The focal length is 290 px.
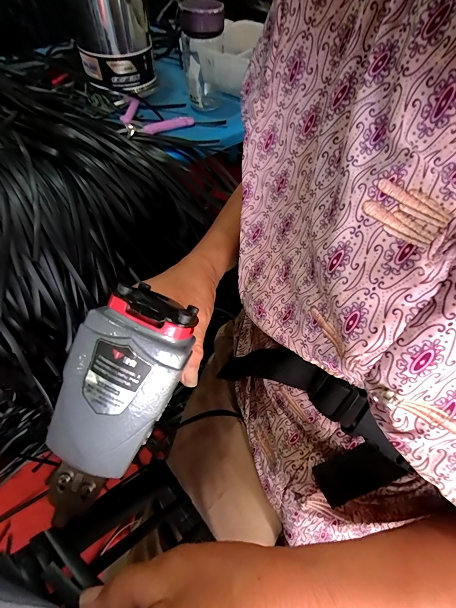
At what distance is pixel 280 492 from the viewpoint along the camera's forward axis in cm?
27.1

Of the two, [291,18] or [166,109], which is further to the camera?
[166,109]

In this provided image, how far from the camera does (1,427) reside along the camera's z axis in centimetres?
70.6

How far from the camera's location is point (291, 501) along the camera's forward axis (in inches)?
10.23

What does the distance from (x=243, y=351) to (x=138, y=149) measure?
0.429 meters

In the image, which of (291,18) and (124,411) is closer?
(124,411)

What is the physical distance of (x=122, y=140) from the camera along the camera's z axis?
0.542m

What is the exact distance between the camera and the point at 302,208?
0.702ft

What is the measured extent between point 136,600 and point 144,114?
2.320 feet

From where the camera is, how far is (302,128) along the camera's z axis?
20.5 centimetres

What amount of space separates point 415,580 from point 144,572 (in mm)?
152

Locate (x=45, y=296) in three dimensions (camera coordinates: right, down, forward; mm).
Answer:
(-269, -11, 434)

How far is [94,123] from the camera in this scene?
1.839 ft

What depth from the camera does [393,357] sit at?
0.143 m

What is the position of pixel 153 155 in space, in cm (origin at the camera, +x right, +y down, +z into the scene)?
(-13.7, -27.0, 53.6)

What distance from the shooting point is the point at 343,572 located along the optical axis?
0.530 ft

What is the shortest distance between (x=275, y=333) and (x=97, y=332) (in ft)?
0.453

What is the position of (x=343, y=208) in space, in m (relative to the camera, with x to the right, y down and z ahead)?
(0.061, -0.051, 0.157)

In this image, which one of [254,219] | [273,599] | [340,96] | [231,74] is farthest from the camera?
[231,74]

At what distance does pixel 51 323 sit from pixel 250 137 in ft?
1.310

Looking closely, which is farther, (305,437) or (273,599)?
(305,437)

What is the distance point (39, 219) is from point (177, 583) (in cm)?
44.5

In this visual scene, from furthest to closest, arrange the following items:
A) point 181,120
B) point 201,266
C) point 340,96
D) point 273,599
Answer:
point 181,120, point 201,266, point 340,96, point 273,599
